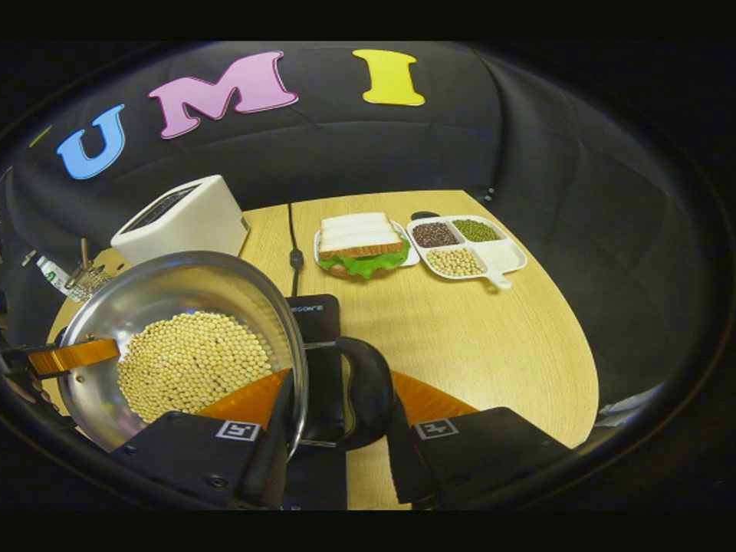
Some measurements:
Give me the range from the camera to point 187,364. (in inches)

5.6 inches

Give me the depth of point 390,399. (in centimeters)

9.5 centimeters

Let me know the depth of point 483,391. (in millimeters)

173 millimeters

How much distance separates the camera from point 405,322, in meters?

0.236 meters

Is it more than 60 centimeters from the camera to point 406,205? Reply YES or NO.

NO

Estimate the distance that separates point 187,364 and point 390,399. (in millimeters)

179 millimeters

